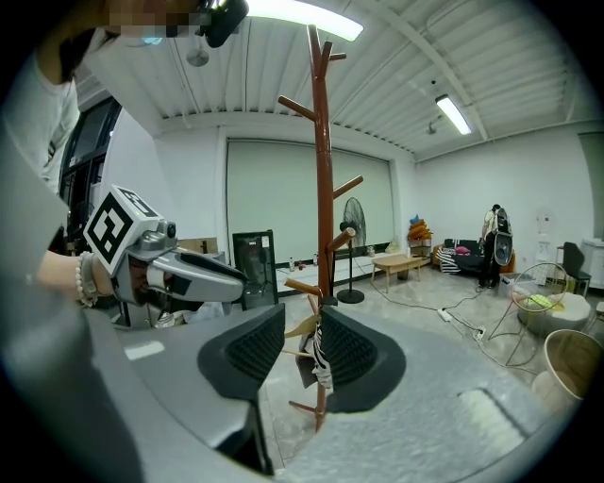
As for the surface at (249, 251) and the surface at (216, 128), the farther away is the surface at (216, 128).
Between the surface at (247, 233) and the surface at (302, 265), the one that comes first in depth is the surface at (247, 233).
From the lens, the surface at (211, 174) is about 170 cm away.
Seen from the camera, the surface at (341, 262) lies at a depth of 251 cm.
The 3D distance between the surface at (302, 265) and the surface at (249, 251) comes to 112 cm.
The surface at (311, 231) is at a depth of 234 cm.
